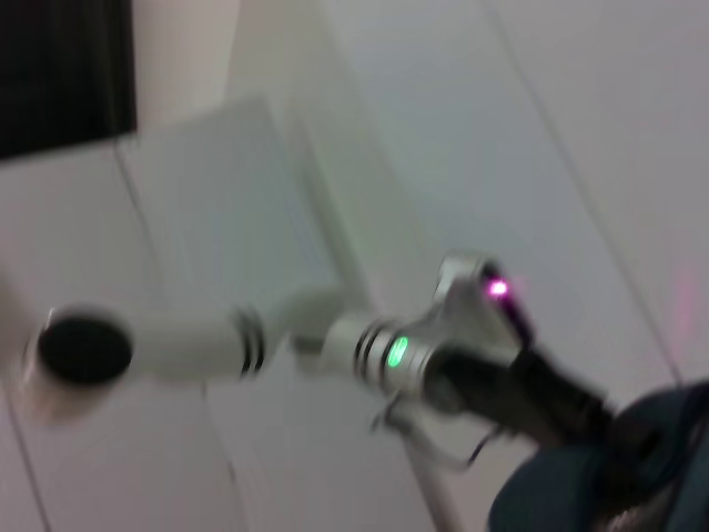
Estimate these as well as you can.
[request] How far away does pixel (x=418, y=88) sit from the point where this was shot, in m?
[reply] 1.010 m.
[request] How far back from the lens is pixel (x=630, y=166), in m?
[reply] 0.698 m.
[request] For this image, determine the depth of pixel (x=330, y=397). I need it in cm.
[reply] 141.1 cm.
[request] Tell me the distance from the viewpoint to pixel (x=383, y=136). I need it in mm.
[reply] 1150 mm.
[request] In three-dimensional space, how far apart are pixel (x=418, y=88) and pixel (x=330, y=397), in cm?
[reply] 69.0 cm.
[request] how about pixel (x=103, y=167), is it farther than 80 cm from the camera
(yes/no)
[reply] Yes.
